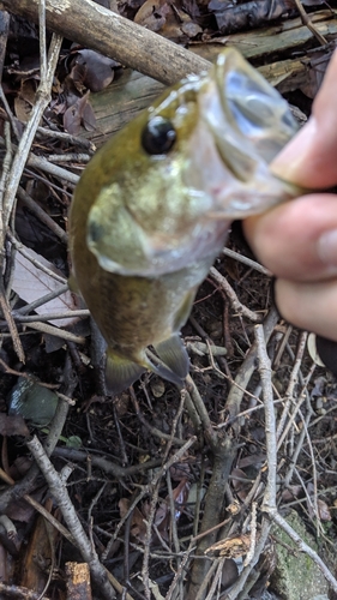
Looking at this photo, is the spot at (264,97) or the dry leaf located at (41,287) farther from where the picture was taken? the dry leaf located at (41,287)
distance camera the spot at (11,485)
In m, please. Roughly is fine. about 0.38 m
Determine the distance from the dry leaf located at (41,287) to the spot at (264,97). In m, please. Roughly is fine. about 0.20 m
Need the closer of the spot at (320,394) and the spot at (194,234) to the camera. the spot at (194,234)
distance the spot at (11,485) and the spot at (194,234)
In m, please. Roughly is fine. about 0.21 m
